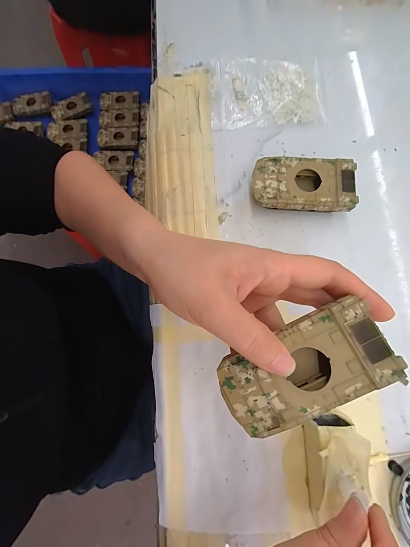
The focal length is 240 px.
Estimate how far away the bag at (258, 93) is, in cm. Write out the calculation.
Edges: (210, 96), (319, 88)
Real size ≈ 12.3 cm
Size in pixels = sqrt((319 - 210)^2 + (96 - 88)^2) = 109 px
Depth = focal length * real size / size in pixels = 240 * 12.3 / 109 = 27.1 cm
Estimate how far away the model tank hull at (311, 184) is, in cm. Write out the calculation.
Edges: (251, 182), (355, 186)
Real size ≈ 10.5 cm
Size in pixels = sqrt((355 - 251)^2 + (186 - 182)^2) = 104 px
Depth = focal length * real size / size in pixels = 240 * 10.5 / 104 = 24.2 cm
